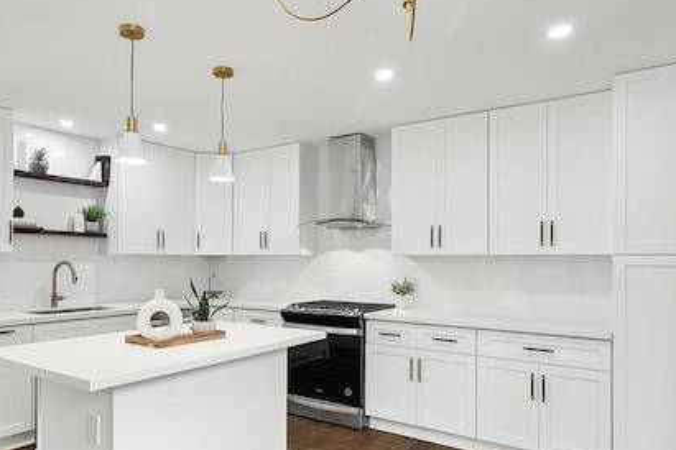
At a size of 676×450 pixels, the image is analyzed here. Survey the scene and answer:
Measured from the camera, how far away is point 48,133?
4.39m

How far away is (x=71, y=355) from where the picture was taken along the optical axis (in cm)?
222

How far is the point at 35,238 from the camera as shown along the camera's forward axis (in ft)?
13.7

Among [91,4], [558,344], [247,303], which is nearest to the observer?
[91,4]

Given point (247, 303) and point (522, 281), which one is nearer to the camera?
point (522, 281)

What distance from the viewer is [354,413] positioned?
418 centimetres

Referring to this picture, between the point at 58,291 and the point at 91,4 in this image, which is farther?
the point at 58,291

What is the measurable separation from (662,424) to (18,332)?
4.29 meters

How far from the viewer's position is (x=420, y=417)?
3.97m

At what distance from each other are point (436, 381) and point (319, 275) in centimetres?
179

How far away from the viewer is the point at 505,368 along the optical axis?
12.1 ft

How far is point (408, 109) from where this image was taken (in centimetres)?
413

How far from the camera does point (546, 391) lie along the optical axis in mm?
3549

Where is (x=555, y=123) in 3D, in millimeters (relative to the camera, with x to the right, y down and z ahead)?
(1535, -713, 3936)

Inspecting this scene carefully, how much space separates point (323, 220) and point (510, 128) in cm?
175

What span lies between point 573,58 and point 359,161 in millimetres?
1969

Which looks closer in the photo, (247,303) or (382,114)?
(382,114)

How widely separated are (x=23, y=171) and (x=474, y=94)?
3.58 meters

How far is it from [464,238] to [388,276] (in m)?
0.96

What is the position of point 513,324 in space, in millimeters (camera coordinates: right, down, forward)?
(1232, 721, 3749)

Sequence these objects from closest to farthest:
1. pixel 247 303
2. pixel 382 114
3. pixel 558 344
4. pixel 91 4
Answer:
1. pixel 91 4
2. pixel 558 344
3. pixel 382 114
4. pixel 247 303

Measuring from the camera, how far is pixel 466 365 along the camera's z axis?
384 centimetres

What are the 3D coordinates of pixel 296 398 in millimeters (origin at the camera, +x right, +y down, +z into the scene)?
(-379, 1571, 4449)
